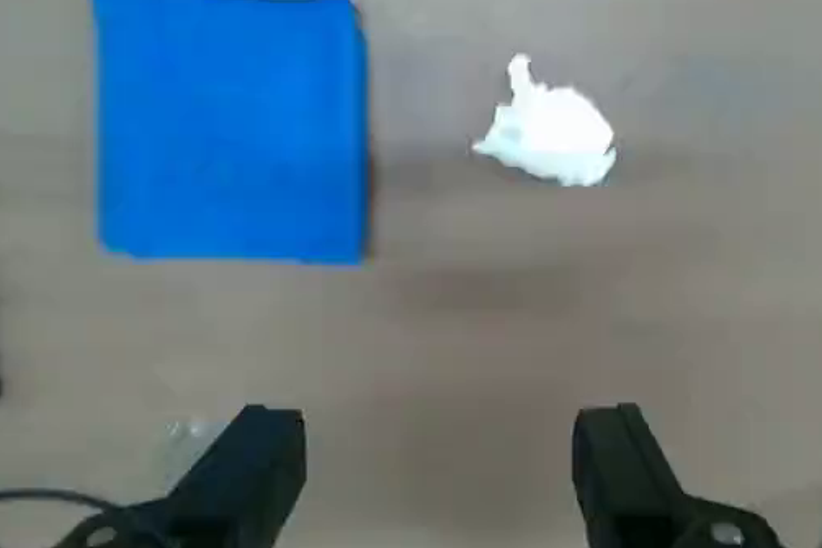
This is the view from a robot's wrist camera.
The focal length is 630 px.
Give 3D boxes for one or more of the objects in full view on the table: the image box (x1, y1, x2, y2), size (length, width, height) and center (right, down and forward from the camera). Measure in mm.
- white crumpled tissue: [472, 54, 616, 186], [89, 72, 28], [100, -102, 429] mm

